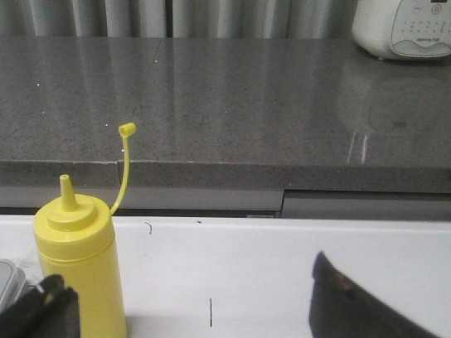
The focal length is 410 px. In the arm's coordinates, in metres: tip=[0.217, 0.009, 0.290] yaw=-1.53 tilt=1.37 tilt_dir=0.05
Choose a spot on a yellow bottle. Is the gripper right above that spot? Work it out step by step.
Yellow bottle: pixel (74, 228)
Spot straight below the gripper: below the image
Gap right in the image ≈ -0.090 m
Gap up in the image ≈ 0.162 m
Image right, in the arm's axes = (cos(yaw), sin(yaw)) = (cos(-1.53), sin(-1.53)) = (0.041, -0.999)
Image up, in the arm's axes = (-sin(yaw), cos(yaw)) = (0.999, 0.041)
Move = gap right × image right + gap up × image up = -0.090 × (0.041, -0.999) + 0.162 × (0.999, 0.041) = (0.158, 0.097) m
Target = tip + move = (0.217, 0.009) + (0.158, 0.097) = (0.375, 0.106) m
Length of the move = √(0.158² + 0.097²) = 0.185 m
Lined up (within 0.02 m)? 0.185 ≥ 0.02, so no
